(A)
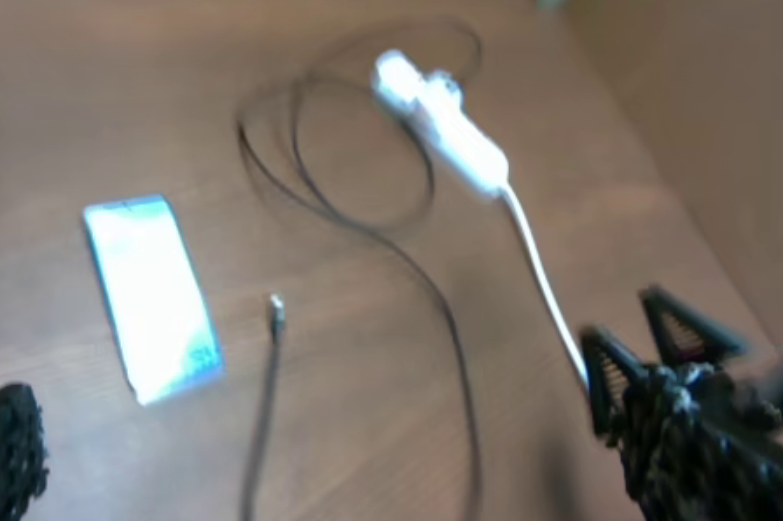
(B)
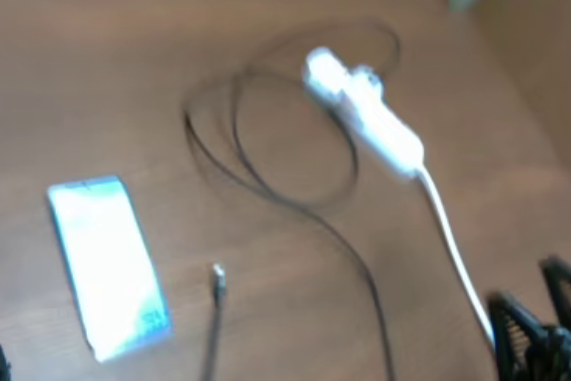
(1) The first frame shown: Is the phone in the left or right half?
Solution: left
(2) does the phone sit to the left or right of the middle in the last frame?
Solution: left
